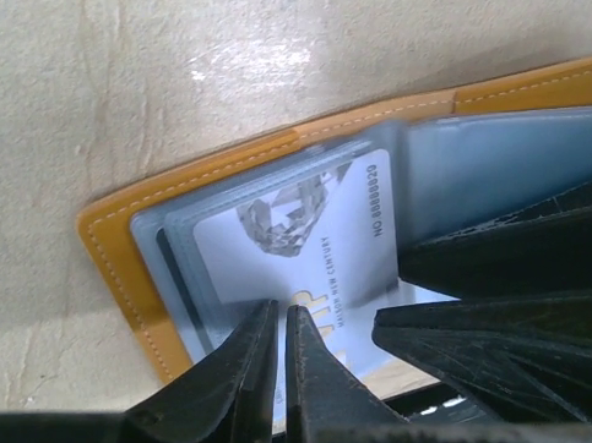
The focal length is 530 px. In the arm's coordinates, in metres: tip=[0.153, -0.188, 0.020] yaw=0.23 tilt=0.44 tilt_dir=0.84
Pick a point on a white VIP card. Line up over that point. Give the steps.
White VIP card: at (296, 247)
Going straight down, the gripper lands at: (263, 279)
Gap right in the image ≈ 0.006 m
Gap up in the image ≈ 0.019 m
Image right, in the arm's axes = (cos(yaw), sin(yaw)) = (cos(0.23), sin(0.23)) = (0.974, 0.228)
Image up, in the arm's axes = (-sin(yaw), cos(yaw)) = (-0.228, 0.974)
Move = gap right × image right + gap up × image up = 0.006 × (0.974, 0.228) + 0.019 × (-0.228, 0.974) = (0.002, 0.020) m
New position = tip + move = (0.153, -0.188) + (0.002, 0.020) = (0.155, -0.168) m
Distance to move = √(0.002² + 0.020²) = 0.02010 m
Lined up to begin with (within 0.02 m)? 0.02010 ≥ 0.02, so no
